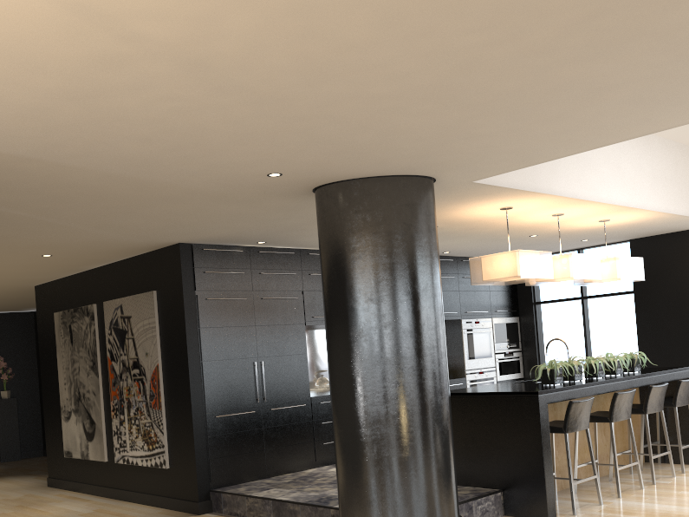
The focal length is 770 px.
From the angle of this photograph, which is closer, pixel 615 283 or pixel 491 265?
pixel 491 265

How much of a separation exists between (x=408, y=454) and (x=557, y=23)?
317cm

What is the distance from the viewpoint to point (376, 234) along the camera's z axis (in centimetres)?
550

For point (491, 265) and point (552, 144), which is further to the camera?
point (491, 265)

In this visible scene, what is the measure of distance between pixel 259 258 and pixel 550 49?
210 inches

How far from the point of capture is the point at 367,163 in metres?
5.15

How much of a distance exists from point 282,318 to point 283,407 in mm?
979

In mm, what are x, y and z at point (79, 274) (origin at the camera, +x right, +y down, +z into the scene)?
(-3253, 198, 9380)

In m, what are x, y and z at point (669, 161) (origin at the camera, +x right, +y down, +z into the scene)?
(3.53, -1.04, 8.54)

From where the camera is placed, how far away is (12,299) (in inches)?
471

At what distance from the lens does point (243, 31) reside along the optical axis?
299 cm

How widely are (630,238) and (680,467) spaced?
3.41m

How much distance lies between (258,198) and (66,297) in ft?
15.7

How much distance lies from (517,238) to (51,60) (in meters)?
7.22

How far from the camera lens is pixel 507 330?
37.4 ft

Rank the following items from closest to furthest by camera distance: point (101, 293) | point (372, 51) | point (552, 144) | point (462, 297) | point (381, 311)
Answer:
point (372, 51)
point (552, 144)
point (381, 311)
point (101, 293)
point (462, 297)

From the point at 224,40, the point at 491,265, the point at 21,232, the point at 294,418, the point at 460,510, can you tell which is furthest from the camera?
the point at 294,418

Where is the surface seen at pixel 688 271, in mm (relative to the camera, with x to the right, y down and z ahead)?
(4395, 179, 9877)

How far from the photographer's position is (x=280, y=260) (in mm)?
8572

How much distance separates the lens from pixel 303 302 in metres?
8.73

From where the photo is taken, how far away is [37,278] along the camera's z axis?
31.8 ft

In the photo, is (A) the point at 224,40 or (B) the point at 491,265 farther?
(B) the point at 491,265

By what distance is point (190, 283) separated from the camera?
7.74 m
